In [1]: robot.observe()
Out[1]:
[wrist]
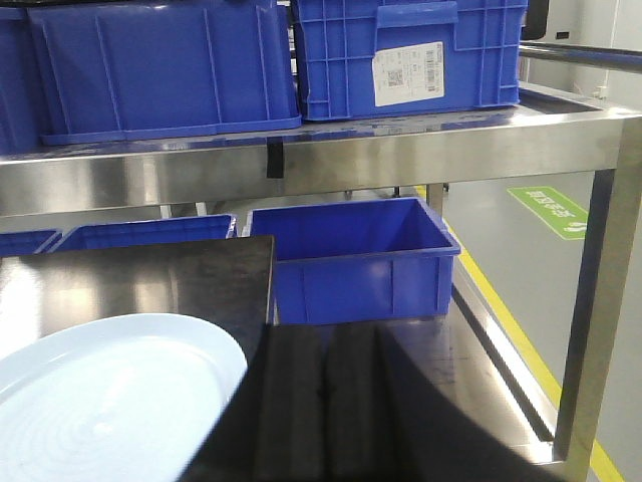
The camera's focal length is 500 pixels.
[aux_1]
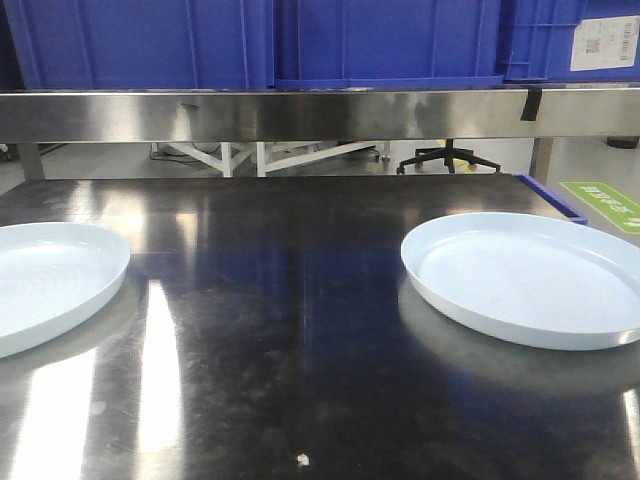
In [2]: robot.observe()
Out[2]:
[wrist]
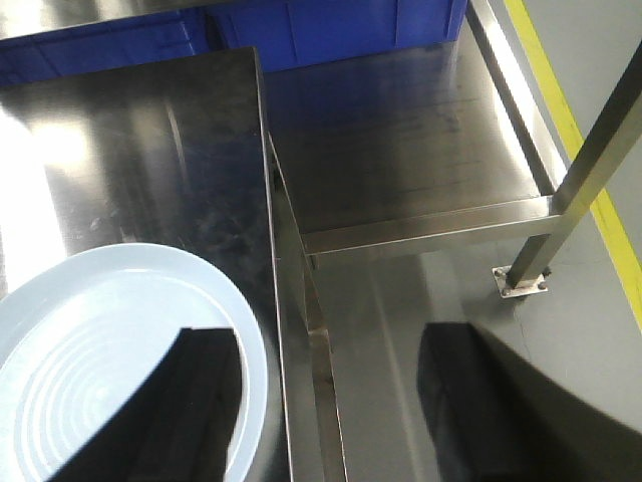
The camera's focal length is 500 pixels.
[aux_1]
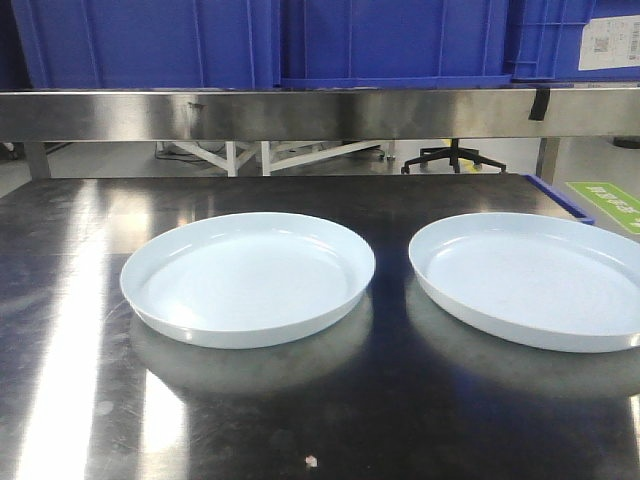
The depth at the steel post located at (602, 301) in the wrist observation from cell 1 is 62.6 centimetres.
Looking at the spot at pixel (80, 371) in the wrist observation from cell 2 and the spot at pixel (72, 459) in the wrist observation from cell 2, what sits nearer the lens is the spot at pixel (72, 459) in the wrist observation from cell 2.
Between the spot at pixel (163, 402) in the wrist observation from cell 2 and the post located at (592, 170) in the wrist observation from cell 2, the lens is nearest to the spot at pixel (163, 402) in the wrist observation from cell 2.
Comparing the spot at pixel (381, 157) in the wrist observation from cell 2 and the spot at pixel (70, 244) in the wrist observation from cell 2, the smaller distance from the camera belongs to the spot at pixel (70, 244) in the wrist observation from cell 2.
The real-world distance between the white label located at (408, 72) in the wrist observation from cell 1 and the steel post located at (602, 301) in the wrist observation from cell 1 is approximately 38.7 centimetres.
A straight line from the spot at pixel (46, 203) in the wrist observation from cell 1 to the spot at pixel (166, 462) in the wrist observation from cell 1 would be 36.7 centimetres long.
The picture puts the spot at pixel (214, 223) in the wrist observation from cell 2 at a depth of 33.2 centimetres.
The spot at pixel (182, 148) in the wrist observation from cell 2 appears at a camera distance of 36.9 centimetres.
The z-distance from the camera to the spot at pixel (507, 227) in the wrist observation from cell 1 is 263.7 centimetres.
